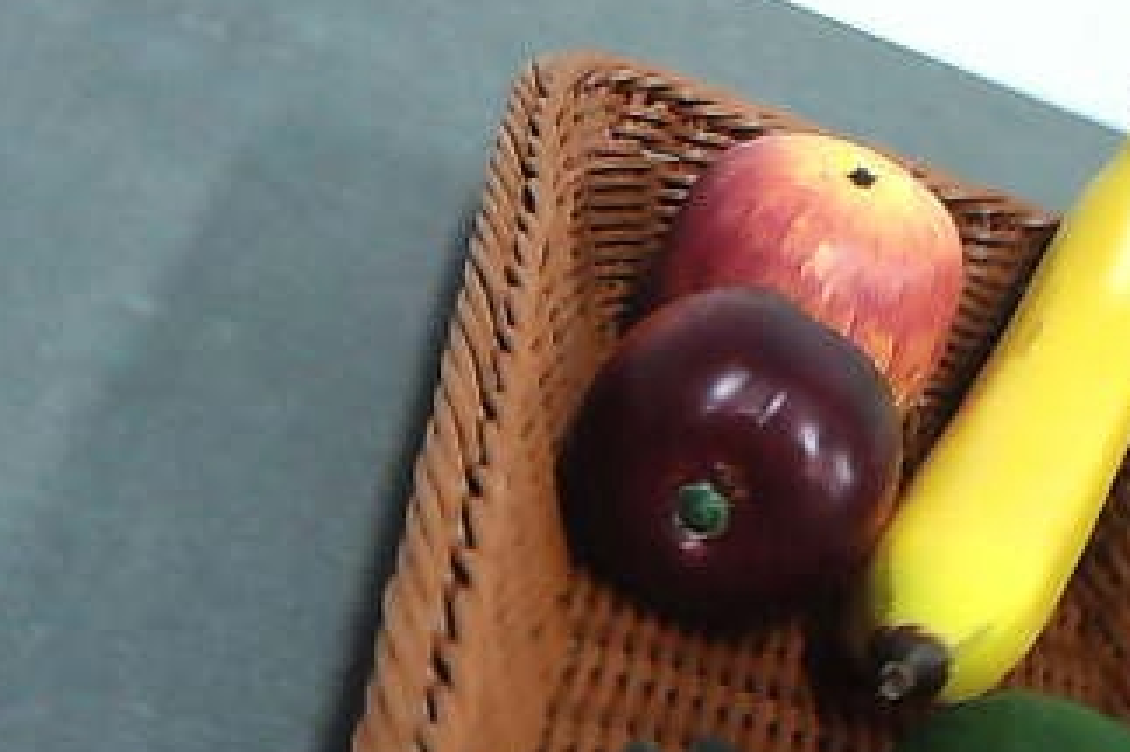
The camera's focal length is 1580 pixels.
In the wrist camera image, does the dark maroon fruit located at (732, 449) need to be moved right or left to be at the banana? Answer: right
Would the dark maroon fruit located at (732, 449) be narrow enough for fingers opened to 10 centimetres? Answer: yes
What is the camera-frame offset (left/right, up/down, forward/back) of the dark maroon fruit located at (732, 449) relative to the red apple located at (809, 215)? Measure in cm. Roughly is fine. Answer: left 2 centimetres, down 5 centimetres and back 6 centimetres
Ignoring horizontal offset, is the red apple down or up from the banana in the frame? Answer: up
